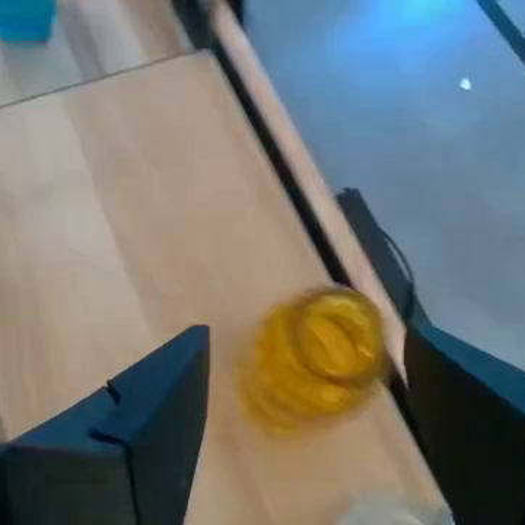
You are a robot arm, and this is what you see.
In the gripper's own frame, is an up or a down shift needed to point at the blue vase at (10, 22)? Shift up.
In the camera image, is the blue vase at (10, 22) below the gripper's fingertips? No.
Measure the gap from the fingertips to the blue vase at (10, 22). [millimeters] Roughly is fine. The gap is 389 mm.
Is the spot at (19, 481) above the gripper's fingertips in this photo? No.
